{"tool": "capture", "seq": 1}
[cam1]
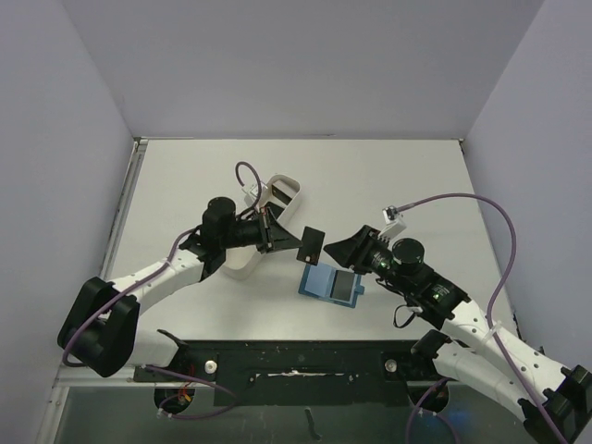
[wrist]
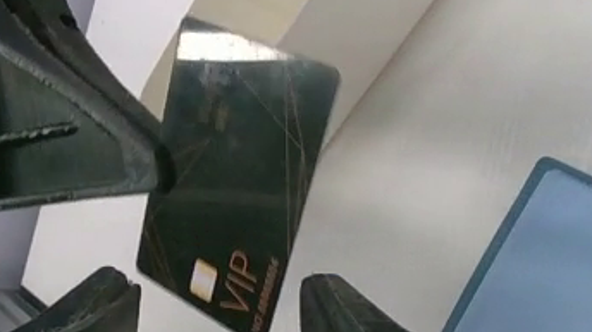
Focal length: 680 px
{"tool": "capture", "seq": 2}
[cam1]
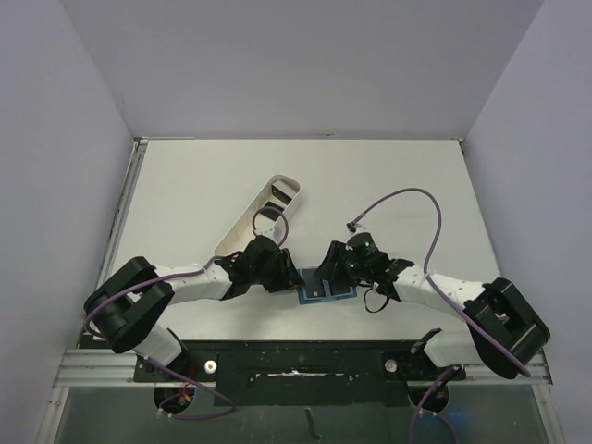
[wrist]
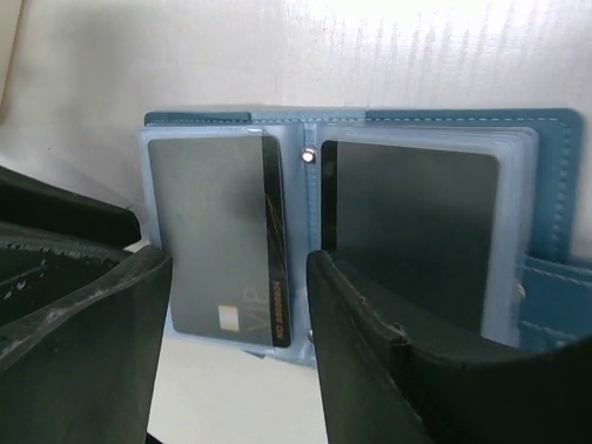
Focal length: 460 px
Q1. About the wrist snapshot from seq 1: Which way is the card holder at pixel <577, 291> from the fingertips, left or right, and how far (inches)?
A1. 5.7 right

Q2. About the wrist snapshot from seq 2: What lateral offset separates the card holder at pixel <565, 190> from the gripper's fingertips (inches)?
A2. 3.5 right

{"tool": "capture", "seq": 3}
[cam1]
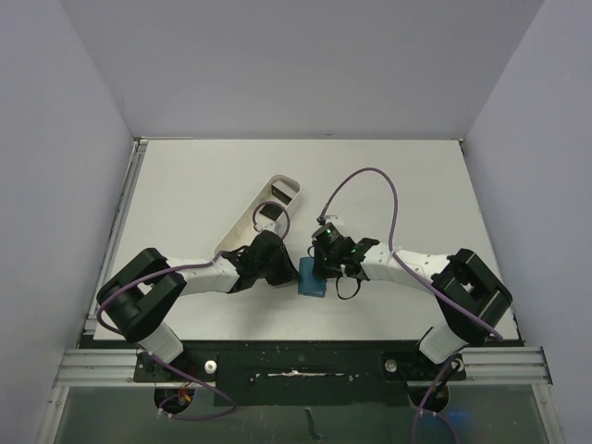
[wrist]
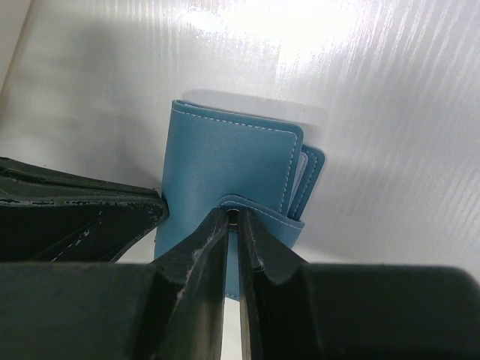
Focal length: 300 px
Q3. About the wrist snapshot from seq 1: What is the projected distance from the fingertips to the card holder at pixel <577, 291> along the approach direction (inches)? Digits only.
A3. 2.6

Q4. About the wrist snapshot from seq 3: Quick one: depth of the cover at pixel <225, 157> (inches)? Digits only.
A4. 5.6

